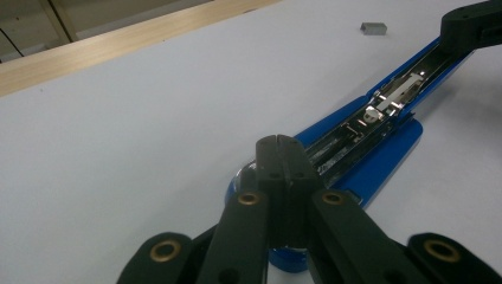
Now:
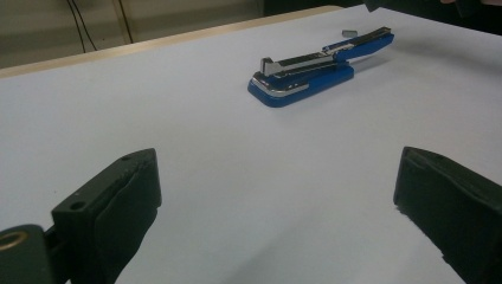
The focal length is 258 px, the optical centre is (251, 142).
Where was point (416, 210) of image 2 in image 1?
on the gripper
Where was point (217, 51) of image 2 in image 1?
[158, 86]
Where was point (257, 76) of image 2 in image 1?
[245, 185]
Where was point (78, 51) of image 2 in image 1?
out of view
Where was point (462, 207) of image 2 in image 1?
on the gripper
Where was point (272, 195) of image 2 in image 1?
out of view
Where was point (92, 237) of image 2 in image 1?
on the gripper
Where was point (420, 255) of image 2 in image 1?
out of view
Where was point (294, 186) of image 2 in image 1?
out of view
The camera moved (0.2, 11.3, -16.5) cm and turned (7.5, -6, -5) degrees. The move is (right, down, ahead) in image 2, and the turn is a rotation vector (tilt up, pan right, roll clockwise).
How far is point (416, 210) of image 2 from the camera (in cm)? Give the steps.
Match in image 1: it moves with the camera, so can't triangulate
Estimated depth ≈ 8.3 cm
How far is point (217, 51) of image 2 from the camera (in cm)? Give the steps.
Match in image 1: (158, 86)
Lens distortion: small
Corrected for the turn = (158, 86) rotated by (-7.5, 6, 5) degrees = (193, 115)
Shift in y = 115 - 51 = 64 px
Pixels from centre = 115 - 142 = -27 px
Depth = (focal length · move down - pixels from centre · move ahead) / shift = (258 · 11.3 - (-27) · (-16.5)) / 64 = (2915.4 - 445.5) / 64 = 2469.9 / 64 = 38.6 cm
